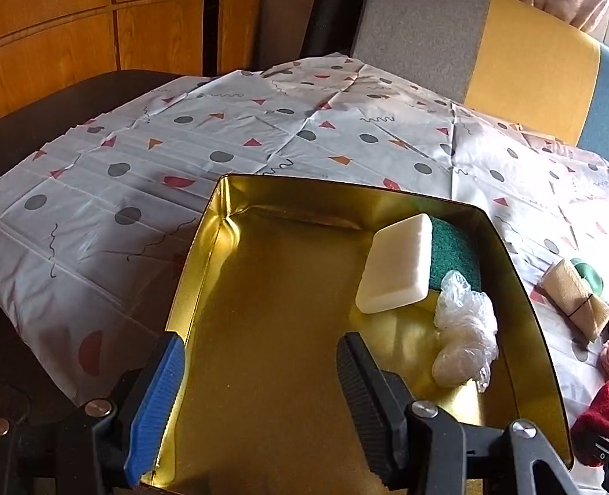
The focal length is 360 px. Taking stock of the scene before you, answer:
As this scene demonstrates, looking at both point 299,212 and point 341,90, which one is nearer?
point 299,212

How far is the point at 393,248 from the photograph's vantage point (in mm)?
302

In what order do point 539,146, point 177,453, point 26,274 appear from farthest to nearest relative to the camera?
1. point 539,146
2. point 26,274
3. point 177,453

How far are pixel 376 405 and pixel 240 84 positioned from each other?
2.319ft

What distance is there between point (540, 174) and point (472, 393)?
569 mm

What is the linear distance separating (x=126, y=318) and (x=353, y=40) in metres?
1.051

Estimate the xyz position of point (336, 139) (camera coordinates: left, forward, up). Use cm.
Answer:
(-5.1, 52.0, 16.1)

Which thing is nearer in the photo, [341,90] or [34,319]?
[34,319]

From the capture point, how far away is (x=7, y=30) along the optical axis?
0.447 metres

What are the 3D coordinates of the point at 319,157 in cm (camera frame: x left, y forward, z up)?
(-2.1, 47.0, 12.0)

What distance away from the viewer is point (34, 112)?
1.728ft

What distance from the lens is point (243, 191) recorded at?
0.345 metres

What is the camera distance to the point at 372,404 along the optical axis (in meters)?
0.081

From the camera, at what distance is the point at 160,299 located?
0.275 meters

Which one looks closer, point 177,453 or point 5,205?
point 177,453

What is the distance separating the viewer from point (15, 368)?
0.631 metres

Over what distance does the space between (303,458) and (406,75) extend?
1.041 meters

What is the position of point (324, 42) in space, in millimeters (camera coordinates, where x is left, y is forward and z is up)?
(-86, 1064, 690)

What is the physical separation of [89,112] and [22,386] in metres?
0.652

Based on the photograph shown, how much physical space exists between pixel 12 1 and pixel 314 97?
0.696m

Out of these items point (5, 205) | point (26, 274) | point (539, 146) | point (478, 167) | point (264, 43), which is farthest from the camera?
point (264, 43)

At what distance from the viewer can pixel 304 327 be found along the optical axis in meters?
0.276

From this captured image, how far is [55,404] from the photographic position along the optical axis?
601mm
